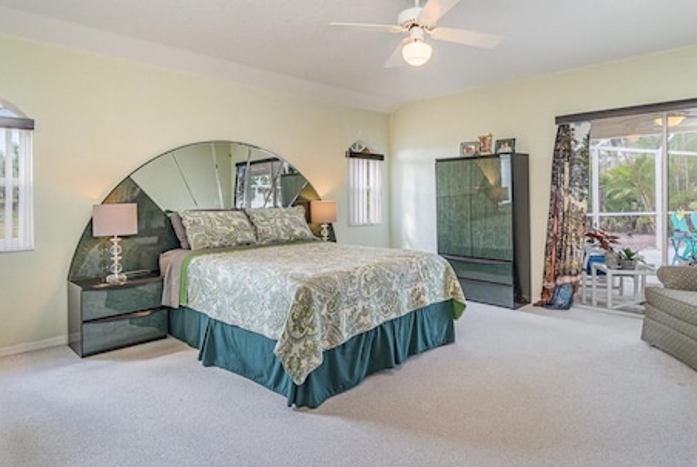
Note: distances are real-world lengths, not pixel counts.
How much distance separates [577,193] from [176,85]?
4.48 m

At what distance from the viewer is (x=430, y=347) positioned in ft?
12.3

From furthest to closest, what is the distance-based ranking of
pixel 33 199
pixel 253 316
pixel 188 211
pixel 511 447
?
1. pixel 188 211
2. pixel 33 199
3. pixel 253 316
4. pixel 511 447

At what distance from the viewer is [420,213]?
652 cm

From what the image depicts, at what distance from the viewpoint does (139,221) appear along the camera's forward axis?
14.1ft

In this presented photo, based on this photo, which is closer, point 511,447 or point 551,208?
point 511,447

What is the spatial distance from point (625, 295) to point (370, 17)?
14.4 ft

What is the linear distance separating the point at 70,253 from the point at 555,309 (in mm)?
4920

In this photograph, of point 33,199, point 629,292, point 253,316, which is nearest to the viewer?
point 253,316

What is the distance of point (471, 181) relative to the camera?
17.7ft

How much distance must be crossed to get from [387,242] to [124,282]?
3.93 metres

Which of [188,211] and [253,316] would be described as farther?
[188,211]

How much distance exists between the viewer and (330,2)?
3101mm

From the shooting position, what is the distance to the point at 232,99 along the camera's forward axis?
4.93m

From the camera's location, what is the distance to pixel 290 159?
5524 mm

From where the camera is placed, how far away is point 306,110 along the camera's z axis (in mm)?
5666

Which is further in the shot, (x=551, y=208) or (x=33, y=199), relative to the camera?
(x=551, y=208)

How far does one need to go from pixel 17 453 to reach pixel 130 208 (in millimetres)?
2069

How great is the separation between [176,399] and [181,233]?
1.88m

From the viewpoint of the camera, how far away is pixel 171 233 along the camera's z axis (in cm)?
448

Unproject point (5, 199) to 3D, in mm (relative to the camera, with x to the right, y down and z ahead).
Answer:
(-2748, -286, 3655)

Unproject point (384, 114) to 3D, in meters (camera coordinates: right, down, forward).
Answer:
(0.57, -1.85, 6.73)

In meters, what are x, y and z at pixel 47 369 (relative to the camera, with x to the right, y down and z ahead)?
(-2.22, 0.99, 3.44)
